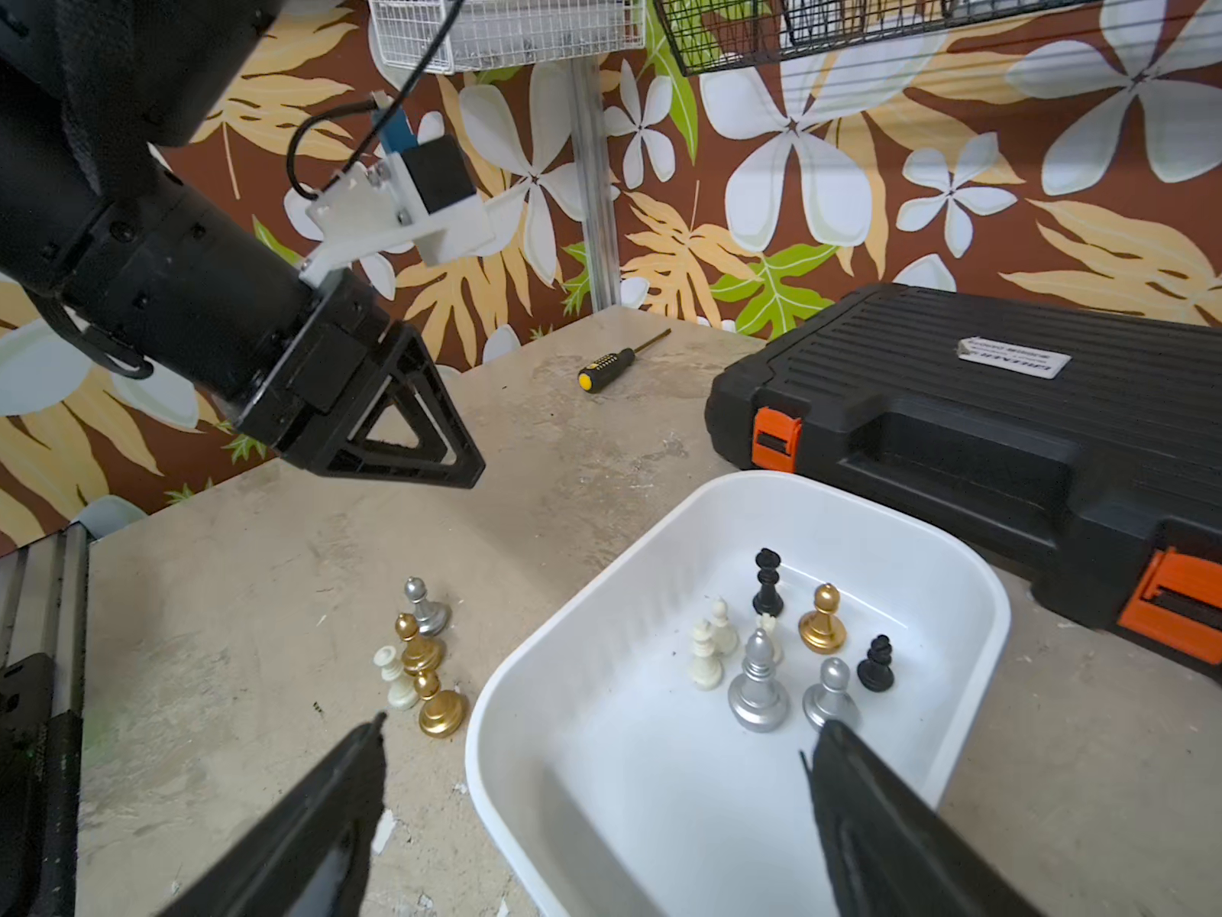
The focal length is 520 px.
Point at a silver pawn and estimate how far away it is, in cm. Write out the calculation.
Location: (758, 695)
Edges: (743, 649), (768, 731)
Size in pixels = √((768 − 743)² + (731 − 649)²) = 86 px
Actual size ≈ 4.2 cm
Distance from the camera = focal length × actual size ÷ size in pixels = 520 × 4.2 ÷ 86 = 25.4 cm
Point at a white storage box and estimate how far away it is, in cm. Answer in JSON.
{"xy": [646, 810], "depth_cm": 24.6}
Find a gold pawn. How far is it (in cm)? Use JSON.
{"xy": [819, 625], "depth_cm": 29.6}
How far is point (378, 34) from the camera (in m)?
0.53
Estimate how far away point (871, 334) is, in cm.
44.3
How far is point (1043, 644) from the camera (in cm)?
28.4
